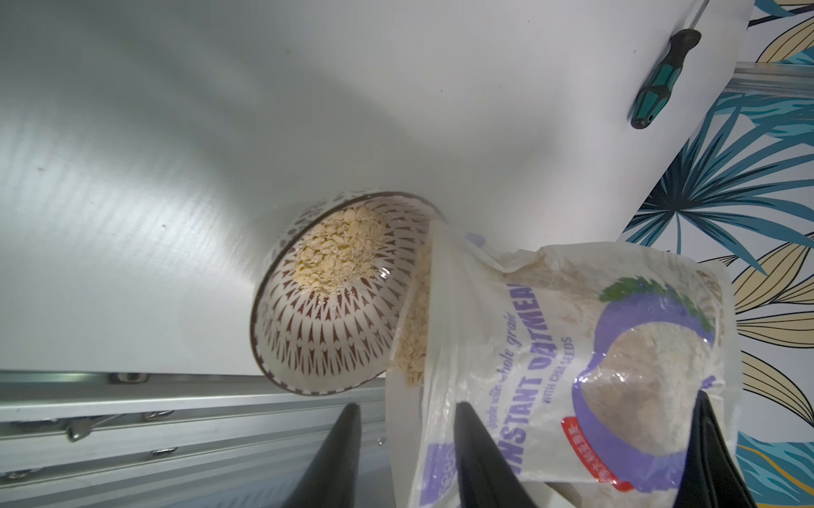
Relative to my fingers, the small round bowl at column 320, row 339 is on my left.
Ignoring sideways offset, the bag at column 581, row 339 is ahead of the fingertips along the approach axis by 30 mm.
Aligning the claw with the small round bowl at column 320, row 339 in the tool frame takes 52 mm left and 35 mm down.
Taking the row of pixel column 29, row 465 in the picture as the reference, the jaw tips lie above it.
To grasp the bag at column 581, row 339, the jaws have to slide right.
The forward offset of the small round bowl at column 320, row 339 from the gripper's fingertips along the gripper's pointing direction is 71 mm.
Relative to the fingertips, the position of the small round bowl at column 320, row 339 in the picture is higher.
